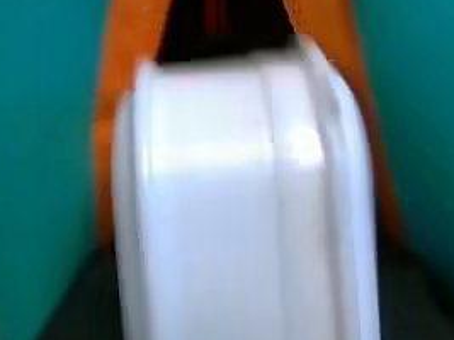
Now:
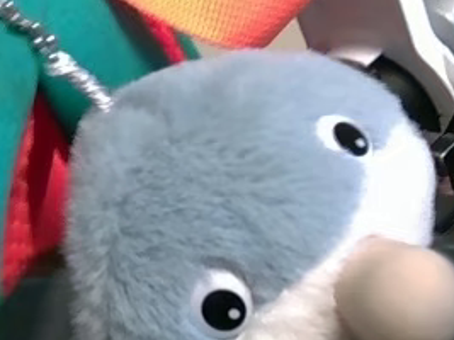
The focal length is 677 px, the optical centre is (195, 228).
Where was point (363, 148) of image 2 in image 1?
out of view
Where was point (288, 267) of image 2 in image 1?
out of view
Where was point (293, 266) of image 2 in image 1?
out of view
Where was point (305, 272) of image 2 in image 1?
out of view
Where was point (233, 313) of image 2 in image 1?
out of view
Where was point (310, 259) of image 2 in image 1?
out of view
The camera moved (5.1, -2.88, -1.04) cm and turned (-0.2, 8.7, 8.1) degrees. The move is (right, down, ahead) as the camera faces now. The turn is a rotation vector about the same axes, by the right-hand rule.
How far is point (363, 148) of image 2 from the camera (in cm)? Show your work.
Match in image 1: out of view, so can't triangulate
Estimated depth ~ 9.4 cm
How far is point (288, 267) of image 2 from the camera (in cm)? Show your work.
Match in image 1: out of view, so can't triangulate
Estimated depth ~ 8.3 cm
